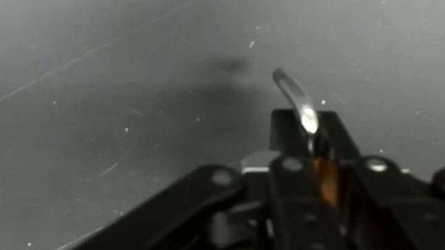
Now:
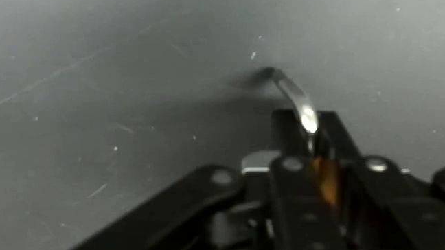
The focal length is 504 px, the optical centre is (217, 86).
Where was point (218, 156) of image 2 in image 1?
[219, 138]
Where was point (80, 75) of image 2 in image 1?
[93, 63]
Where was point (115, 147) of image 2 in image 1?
[126, 128]
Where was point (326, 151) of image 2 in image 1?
on the gripper
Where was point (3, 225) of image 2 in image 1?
[23, 201]
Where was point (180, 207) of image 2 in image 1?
on the gripper
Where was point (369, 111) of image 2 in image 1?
[358, 95]
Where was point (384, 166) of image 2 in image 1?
on the gripper
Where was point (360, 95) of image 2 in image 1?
[349, 80]
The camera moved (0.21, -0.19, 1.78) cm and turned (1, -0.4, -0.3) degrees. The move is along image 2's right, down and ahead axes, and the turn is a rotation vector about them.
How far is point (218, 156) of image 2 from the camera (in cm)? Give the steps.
In image 1: (219, 138)
Lens distortion: small
Corrected for the turn = (219, 138) rotated by (-1, 0.4, 0.3) degrees = (222, 147)
Parallax in y = 147 - 156 = -9 px, too small to triangulate
Depth by eye: about 19.5 cm
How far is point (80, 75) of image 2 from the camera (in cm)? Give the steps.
In image 1: (93, 63)
Lens distortion: small
Corrected for the turn = (93, 63) rotated by (-1, 0.4, 0.3) degrees = (97, 71)
Parallax in x = 97 - 80 = 17 px
Pixels from centre = 97 - 217 = -120 px
Depth = (focal length * move right - pixels from centre * move ahead) / parallax = (504 * 0.21 - (-120) * 1.78) / 17 = (105.84 - (-213.6)) / 17 = 319.44 / 17 = 18.8 cm
